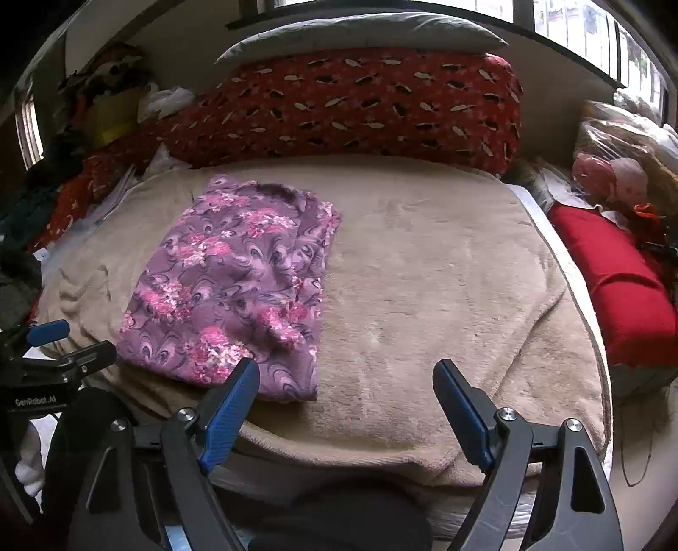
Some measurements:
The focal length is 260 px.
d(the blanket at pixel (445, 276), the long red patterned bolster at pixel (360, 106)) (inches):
18.1
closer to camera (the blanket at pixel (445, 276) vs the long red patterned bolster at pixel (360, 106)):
blanket
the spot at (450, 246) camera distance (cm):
30.0
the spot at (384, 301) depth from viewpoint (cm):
24.9
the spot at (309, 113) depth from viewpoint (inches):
20.3
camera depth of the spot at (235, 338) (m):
0.206
